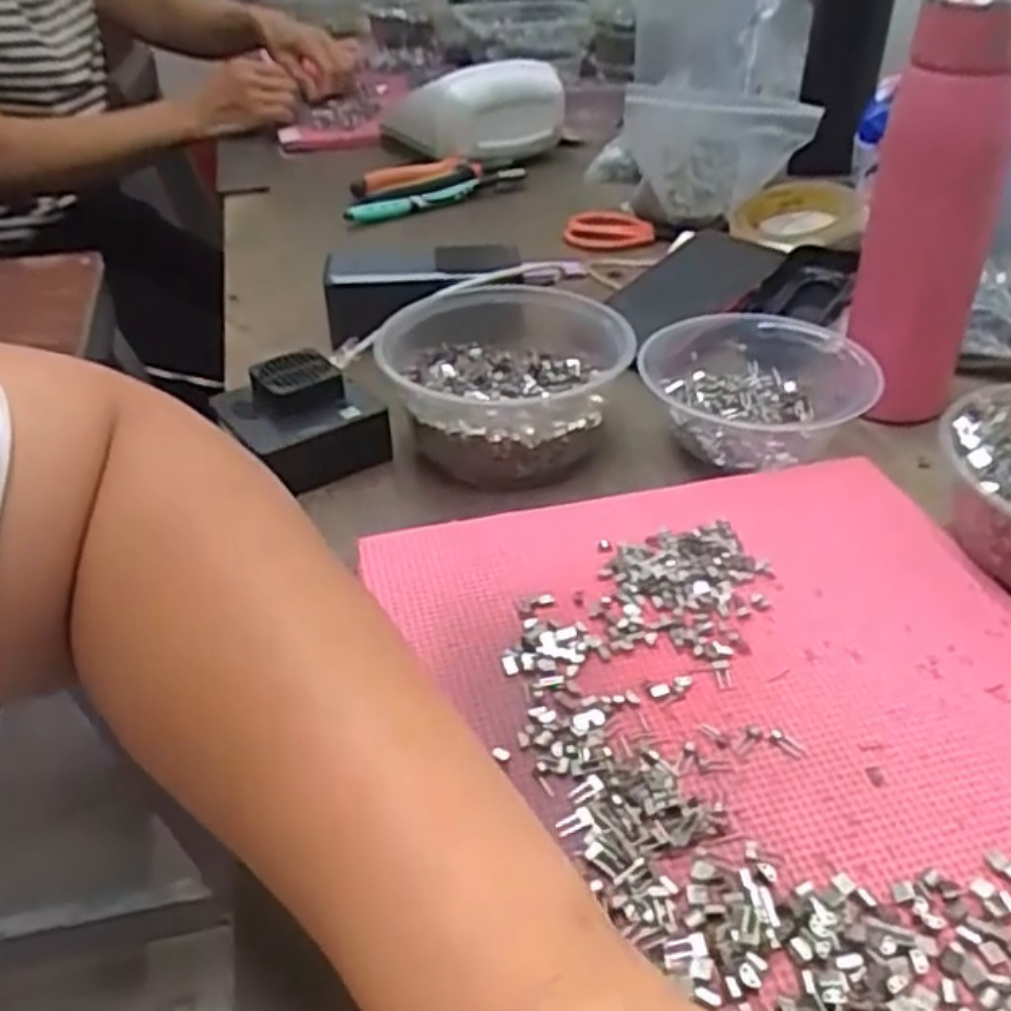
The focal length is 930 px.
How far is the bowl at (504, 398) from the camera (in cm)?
52.1
